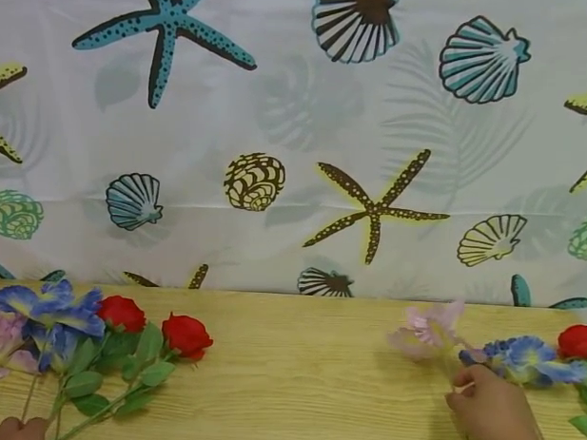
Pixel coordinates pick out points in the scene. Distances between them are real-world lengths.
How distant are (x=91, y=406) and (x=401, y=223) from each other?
497 mm

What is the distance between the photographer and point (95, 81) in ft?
1.79

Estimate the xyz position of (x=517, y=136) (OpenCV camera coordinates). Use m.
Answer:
(0.270, -0.111, 0.647)

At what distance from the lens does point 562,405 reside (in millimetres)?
665

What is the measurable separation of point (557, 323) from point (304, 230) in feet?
1.43

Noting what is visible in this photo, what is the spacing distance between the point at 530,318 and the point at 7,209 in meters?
0.82

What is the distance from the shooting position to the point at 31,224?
0.65 m

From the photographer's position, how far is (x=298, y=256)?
29.29 inches

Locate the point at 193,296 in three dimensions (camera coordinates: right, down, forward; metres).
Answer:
(-0.161, 0.137, 0.750)

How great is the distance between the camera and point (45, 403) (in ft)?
1.79

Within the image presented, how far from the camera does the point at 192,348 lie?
0.61m

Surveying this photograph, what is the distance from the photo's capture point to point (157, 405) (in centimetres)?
56.8

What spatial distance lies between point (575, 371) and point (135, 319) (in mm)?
584

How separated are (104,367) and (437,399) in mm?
446

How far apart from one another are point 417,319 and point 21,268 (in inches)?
23.59

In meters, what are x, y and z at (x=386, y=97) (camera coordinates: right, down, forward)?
(0.105, -0.157, 0.596)

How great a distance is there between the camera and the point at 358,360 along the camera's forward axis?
0.68m

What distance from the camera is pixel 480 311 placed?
2.716 ft
